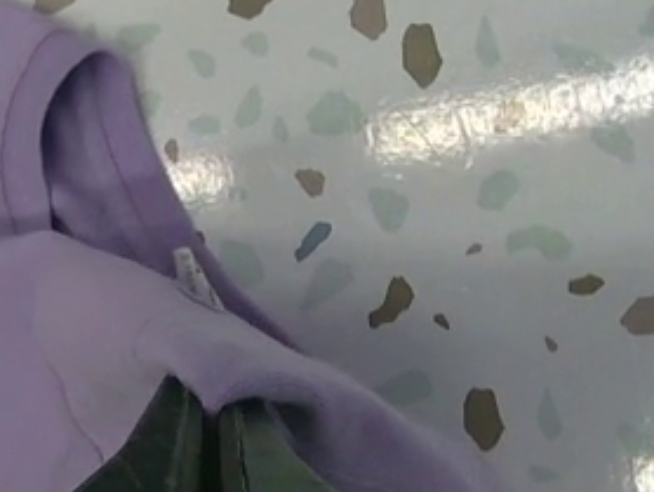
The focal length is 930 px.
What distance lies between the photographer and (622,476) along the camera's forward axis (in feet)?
0.975

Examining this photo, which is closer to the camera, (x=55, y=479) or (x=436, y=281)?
(x=436, y=281)

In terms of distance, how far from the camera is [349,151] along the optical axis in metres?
0.312

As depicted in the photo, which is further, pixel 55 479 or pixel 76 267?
pixel 55 479

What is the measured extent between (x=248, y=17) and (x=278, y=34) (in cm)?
1.2

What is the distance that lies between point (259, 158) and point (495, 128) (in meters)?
0.078

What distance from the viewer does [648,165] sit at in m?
0.292

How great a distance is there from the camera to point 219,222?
32.3 centimetres

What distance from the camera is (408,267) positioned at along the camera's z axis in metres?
0.309

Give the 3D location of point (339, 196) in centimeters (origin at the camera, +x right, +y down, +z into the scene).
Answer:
(0.4, -1.6, 31.3)

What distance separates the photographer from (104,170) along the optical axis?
32.6 centimetres

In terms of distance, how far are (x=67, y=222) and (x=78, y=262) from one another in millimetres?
25

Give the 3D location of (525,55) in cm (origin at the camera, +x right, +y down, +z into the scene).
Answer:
(6.1, -5.9, 29.8)

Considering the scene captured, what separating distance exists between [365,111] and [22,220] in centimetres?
13.0

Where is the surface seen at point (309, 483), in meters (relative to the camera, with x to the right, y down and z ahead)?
(-0.002, 0.025, 0.096)

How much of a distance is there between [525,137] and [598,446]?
0.099 metres

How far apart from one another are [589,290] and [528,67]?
72mm

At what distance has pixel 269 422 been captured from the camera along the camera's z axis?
0.118 metres

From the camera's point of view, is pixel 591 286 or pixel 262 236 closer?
pixel 591 286

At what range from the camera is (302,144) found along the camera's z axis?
1.034 feet

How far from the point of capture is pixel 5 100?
1.059ft
